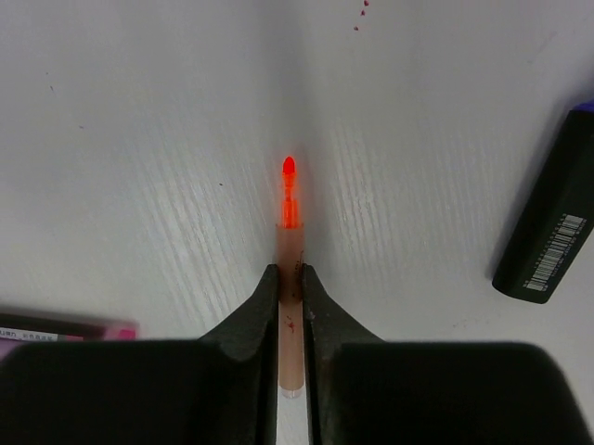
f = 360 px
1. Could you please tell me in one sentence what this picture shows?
A black two-fingered gripper is positioned over a slim pen-like object with a bright orange-red tip, on a pale surface with two other dark objects partly in view.
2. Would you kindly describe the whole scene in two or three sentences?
The view looks down at a pale, greyish-white surface with a few small red specks and dark marks on it. A pen-like object with an orange-red tip lies in the middle, with the black fingers of a gripper around it. A black, rounded object with a barcode and a bit of purple at its end is at the right, and a black and pink object is partly visible at the lower left.
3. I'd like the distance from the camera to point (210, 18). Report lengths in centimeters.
I'd say 12.3 cm.
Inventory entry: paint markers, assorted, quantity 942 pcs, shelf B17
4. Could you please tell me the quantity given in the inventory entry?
942 pcs
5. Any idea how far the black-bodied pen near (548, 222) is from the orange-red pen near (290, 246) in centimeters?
Estimated: 9.7 cm.
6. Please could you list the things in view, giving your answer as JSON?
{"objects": ["black two-fingered gripper", "pen-like object with an orange-red tip", "black object with a barcode and a purple end", "black and pink object, partly visible", "pale surface with small red specks"]}
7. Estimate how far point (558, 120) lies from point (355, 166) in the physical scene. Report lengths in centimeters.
They're about 7.8 cm apart.
